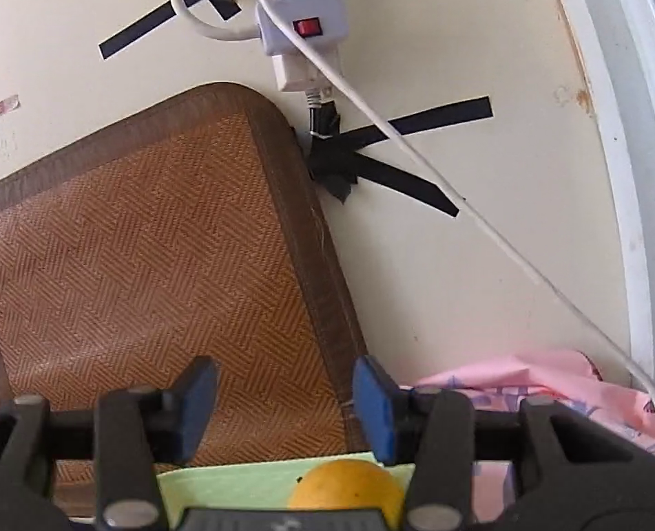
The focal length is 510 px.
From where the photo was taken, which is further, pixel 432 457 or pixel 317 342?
pixel 317 342

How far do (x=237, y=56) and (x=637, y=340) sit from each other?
453 mm

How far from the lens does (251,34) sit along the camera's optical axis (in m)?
0.358

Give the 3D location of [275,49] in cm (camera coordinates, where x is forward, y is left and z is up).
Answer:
(36.0, 3.7, 16.2)

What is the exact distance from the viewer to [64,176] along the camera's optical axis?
16.79 inches

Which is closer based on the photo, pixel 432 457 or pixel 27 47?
pixel 432 457

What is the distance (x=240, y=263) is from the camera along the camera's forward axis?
419 mm

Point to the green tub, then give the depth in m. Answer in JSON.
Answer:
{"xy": [226, 483], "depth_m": 0.295}

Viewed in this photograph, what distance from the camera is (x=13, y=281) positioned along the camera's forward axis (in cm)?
43.9

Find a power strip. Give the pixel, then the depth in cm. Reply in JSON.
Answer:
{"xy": [297, 12], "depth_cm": 35.5}

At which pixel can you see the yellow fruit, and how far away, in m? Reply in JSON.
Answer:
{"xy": [348, 486], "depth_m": 0.230}

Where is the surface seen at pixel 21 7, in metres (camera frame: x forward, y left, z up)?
(0.431, 0.324, 0.279)

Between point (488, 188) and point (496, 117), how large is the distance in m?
0.064

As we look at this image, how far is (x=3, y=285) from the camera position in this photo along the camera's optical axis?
440 millimetres

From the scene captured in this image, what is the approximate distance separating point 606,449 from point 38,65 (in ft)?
1.801

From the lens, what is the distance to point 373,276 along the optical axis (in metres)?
0.438

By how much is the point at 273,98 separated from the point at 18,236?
10.91 inches

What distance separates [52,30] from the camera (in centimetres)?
43.2

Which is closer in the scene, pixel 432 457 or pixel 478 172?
pixel 432 457

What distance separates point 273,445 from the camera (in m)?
0.411
